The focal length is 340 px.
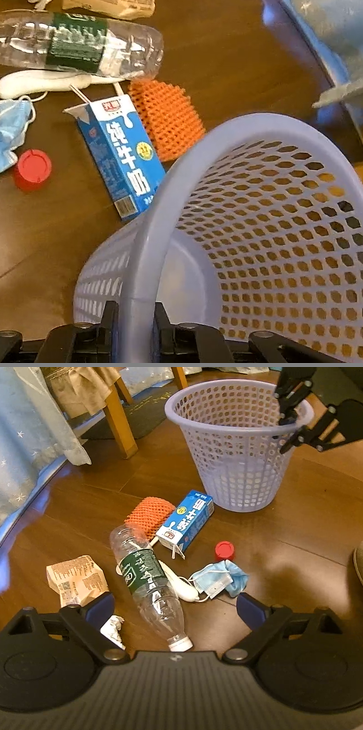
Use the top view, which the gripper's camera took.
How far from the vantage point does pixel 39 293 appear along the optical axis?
28.2cm

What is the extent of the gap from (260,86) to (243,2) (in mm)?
207

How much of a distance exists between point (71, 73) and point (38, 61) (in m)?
0.043

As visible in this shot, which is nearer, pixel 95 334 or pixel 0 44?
pixel 95 334

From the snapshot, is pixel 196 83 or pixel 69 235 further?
pixel 196 83

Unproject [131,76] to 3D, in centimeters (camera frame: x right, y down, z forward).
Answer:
(-5.0, -11.2, 35.1)

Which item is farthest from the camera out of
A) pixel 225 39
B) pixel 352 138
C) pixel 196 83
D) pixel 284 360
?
pixel 352 138

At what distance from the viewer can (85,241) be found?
321 mm

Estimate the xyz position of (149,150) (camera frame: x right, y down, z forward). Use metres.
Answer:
(-0.032, -0.031, 0.343)

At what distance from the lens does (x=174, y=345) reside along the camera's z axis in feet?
0.297

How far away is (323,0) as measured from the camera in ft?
1.976

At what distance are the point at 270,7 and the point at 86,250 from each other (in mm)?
653

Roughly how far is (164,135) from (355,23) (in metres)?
0.534

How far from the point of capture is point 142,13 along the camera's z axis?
1.314ft

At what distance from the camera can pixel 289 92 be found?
1.983ft

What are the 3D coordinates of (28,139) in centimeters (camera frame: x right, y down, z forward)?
(-14.8, -4.5, 31.4)

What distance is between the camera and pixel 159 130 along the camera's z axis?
0.373 meters

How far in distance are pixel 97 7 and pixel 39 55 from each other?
0.116 meters

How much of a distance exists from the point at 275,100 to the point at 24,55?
1.351 ft

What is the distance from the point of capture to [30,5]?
353 mm

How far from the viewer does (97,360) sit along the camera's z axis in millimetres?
86

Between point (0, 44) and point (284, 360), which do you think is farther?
point (0, 44)

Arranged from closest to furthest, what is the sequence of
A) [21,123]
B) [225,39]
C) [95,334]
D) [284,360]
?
1. [284,360]
2. [95,334]
3. [21,123]
4. [225,39]
